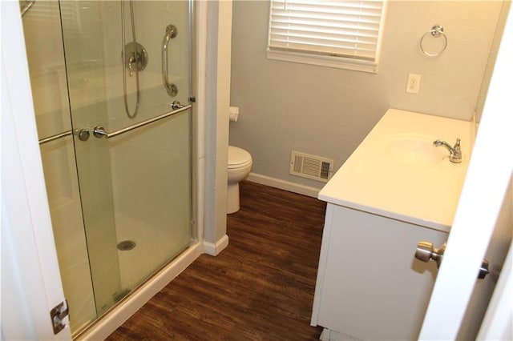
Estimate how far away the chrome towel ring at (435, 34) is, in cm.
281.4
